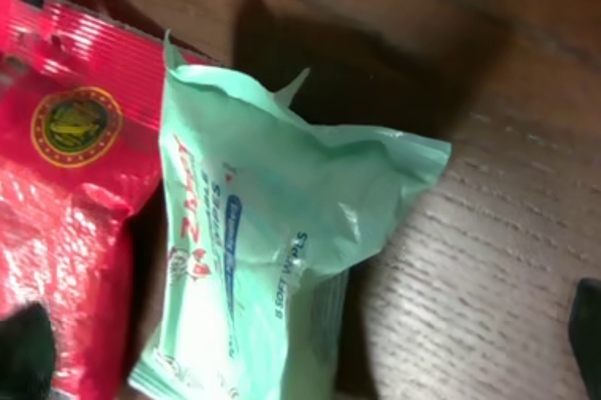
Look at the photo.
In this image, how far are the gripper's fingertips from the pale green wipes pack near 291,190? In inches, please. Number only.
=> 1.2
